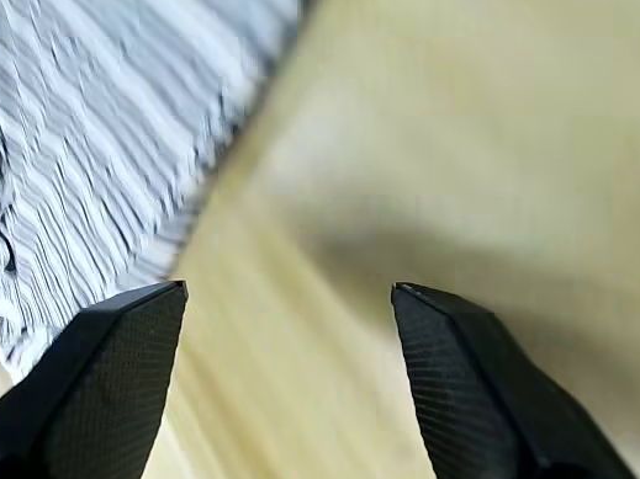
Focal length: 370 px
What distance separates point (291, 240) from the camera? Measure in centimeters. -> Around 12.6 cm
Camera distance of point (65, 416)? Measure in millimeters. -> Around 48 mm
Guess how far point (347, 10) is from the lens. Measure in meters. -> Around 0.106 m
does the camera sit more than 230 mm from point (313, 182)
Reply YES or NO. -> NO
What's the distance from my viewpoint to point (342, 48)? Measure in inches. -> Around 4.2 in
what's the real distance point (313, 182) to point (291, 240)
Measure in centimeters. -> Around 2.1 cm
